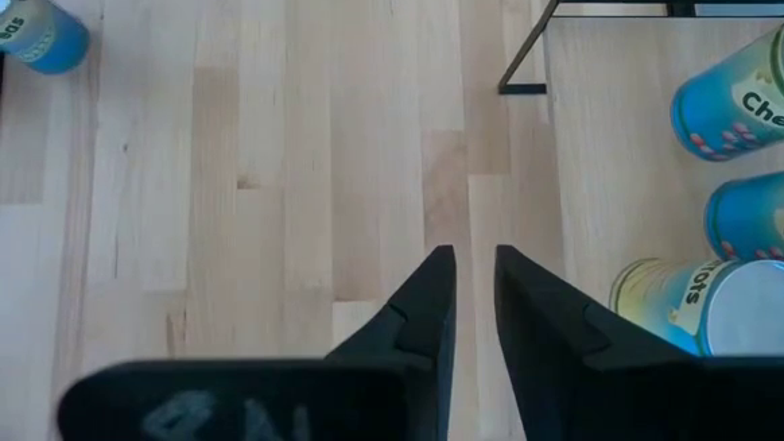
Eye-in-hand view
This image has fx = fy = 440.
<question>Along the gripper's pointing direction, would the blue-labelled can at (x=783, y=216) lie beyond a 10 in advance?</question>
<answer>no</answer>
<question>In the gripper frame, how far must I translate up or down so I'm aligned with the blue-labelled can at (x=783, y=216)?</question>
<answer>It's 1.7 in down.</answer>
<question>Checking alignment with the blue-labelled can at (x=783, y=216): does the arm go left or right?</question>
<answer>Right for the blue-labelled can at (x=783, y=216).</answer>
